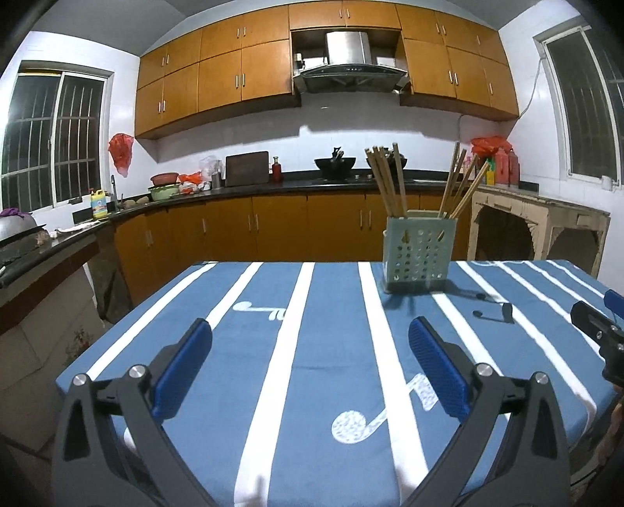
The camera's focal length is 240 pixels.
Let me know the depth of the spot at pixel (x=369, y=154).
The depth at the spot at pixel (x=369, y=154) is 0.31 metres.
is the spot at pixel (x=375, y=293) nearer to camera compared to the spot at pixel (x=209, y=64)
Yes
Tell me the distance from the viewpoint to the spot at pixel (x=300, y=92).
Looking through the camera, the spot at pixel (x=300, y=92) is about 1.73 metres away.
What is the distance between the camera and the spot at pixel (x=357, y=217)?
From the lens, the spot at pixel (x=357, y=217) is about 1.55 metres away.
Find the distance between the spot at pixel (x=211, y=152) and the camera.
From where the picture was taken, the spot at pixel (x=211, y=152) is about 2.04 metres away.
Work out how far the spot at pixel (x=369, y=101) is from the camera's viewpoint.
Relative to the camera, the spot at pixel (x=369, y=101) sits at a depth of 1.75 metres.
